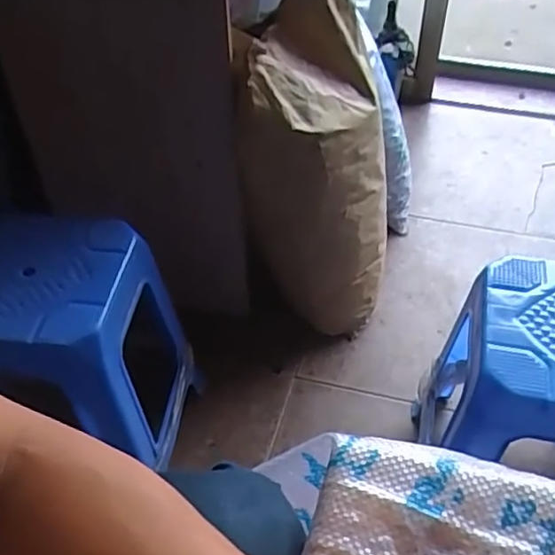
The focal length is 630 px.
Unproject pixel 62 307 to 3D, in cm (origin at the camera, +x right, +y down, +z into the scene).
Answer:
(-29.2, 4.2, 86.9)

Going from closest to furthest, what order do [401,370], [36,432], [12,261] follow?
[36,432] < [12,261] < [401,370]

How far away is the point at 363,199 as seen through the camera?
123.5 cm

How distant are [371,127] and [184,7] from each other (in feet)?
1.26

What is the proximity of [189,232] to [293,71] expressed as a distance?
42.3 cm

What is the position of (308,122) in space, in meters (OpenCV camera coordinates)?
(0.051, -0.252, 1.076)

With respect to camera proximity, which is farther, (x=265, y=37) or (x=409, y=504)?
(x=265, y=37)

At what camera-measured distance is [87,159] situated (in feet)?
4.24

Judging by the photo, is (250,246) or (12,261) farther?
(250,246)

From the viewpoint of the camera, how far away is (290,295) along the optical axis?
1375mm

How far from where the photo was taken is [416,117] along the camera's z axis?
6.190 ft

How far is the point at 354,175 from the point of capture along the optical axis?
117.7cm

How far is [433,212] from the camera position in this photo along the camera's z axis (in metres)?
1.69

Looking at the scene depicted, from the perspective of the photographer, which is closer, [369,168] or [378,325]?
[369,168]

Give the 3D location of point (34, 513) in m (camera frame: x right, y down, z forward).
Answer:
(-0.096, 0.094, 0.244)

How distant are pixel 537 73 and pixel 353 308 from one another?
1225 millimetres

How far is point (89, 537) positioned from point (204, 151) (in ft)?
3.31

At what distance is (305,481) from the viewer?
400 mm

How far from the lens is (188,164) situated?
1.23m

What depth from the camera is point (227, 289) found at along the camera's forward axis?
4.652 ft

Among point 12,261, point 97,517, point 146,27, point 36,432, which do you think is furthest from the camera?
point 146,27

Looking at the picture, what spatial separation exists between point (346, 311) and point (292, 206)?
0.932ft

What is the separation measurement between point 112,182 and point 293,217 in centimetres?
37.9
